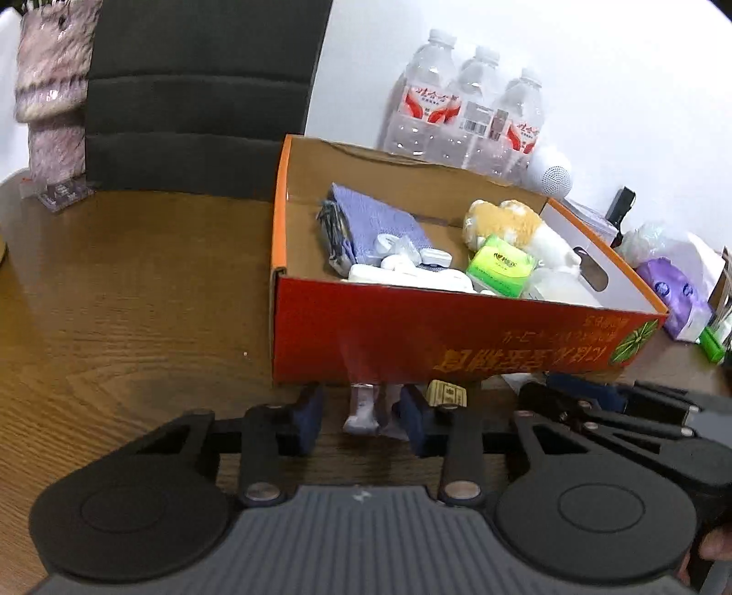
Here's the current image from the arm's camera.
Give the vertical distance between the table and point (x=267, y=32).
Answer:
0.173 metres
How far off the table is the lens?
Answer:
0.151 metres
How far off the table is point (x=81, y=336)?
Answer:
0.000 metres
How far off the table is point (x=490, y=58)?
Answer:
0.216 metres
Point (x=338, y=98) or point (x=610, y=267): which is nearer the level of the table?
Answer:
Point (x=610, y=267)
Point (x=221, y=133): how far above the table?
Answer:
0.067 metres
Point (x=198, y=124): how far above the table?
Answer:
0.075 metres
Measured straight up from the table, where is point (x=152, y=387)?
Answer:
0.000 metres
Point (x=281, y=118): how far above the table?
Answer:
0.087 metres
